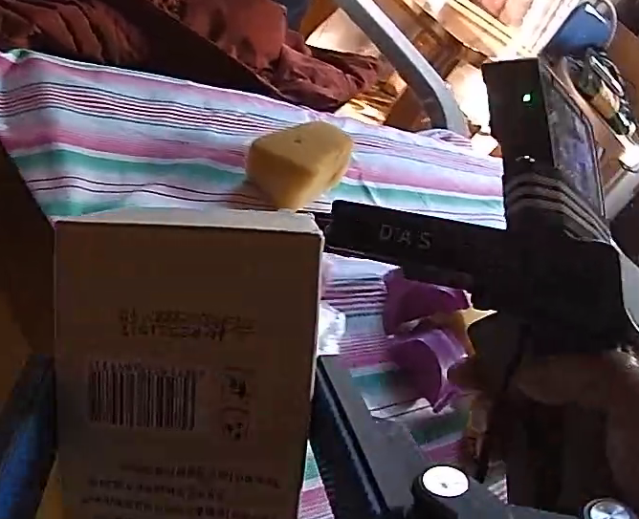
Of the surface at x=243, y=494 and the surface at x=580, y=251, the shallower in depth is the surface at x=243, y=494.
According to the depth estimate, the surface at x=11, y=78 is 15.1 inches from the camera.
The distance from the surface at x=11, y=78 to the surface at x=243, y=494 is 15.6 inches.
